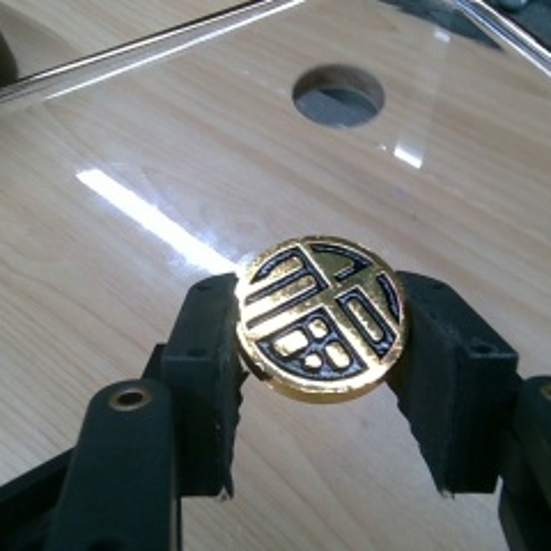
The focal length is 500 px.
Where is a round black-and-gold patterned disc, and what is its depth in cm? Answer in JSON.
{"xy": [322, 327], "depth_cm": 8.9}
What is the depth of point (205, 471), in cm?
7.3
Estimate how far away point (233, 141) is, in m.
0.26
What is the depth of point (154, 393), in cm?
6.9
